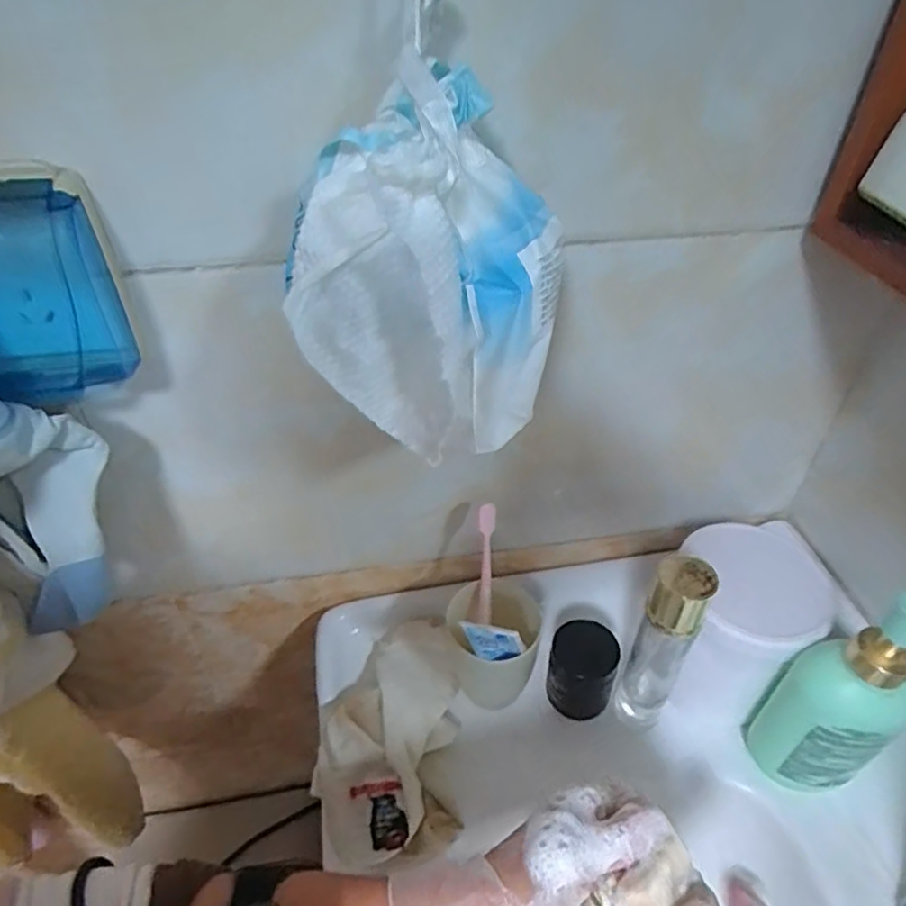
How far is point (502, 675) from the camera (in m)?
0.512
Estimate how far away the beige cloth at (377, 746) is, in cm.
52.1
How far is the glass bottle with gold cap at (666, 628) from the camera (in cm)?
48.4
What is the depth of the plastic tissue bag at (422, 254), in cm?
30.5
